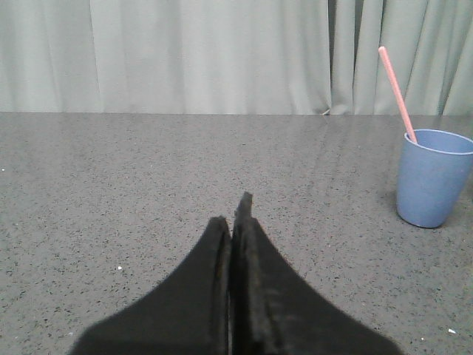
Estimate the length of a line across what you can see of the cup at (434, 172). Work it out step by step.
True size ≈ 12.1 cm
Edges: (425, 227), (442, 131)
Size in pixels = √((442 - 425)² + (227 - 131)²) = 97 px
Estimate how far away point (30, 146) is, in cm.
63.9
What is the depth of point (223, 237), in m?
0.106
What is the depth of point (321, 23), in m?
0.762
